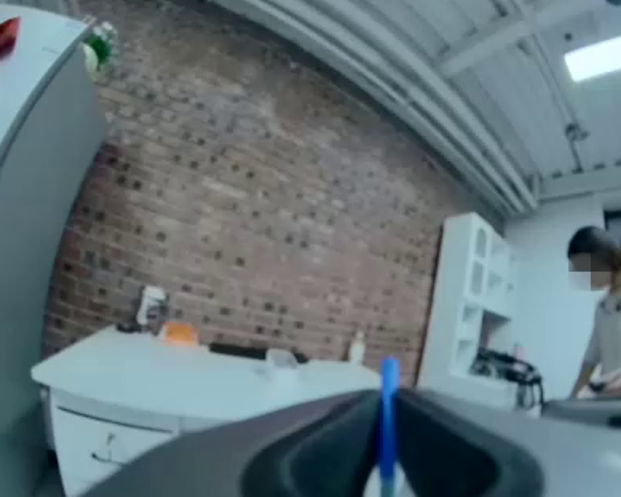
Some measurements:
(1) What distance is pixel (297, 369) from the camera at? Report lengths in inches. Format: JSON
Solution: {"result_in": 30.3}
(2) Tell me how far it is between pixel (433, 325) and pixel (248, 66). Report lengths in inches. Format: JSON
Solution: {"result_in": 78.2}
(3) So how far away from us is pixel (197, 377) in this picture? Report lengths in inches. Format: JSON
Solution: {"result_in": 26.0}
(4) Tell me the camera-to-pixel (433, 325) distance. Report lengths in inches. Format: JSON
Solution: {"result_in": 57.2}
